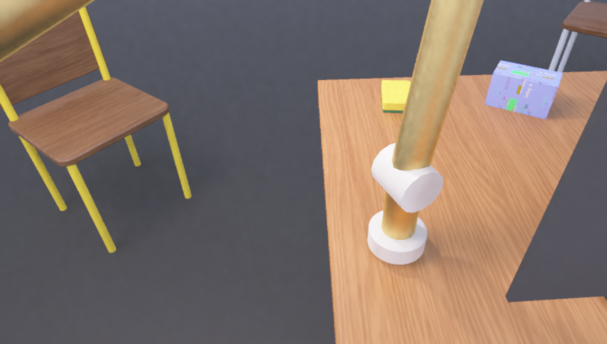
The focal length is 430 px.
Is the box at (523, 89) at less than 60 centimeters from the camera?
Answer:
no
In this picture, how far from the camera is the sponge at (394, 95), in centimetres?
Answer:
90.1
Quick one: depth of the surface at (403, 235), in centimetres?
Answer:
57.9
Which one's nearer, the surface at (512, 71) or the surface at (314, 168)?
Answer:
surface at (512, 71)
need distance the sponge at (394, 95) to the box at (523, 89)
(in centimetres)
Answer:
25.2
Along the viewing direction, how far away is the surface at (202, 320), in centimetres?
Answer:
141.8
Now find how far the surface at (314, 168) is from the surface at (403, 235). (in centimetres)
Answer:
144.1
